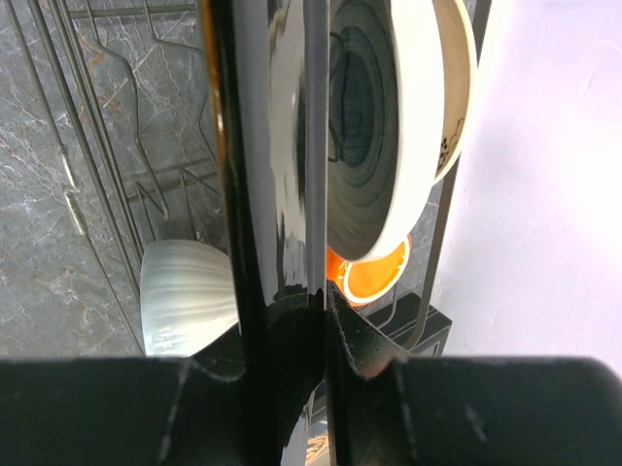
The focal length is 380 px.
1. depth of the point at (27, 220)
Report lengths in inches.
9.7
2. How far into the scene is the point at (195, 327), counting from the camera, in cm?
21.7
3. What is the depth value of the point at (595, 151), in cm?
39.5
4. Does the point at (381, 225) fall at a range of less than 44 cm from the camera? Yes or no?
Yes.
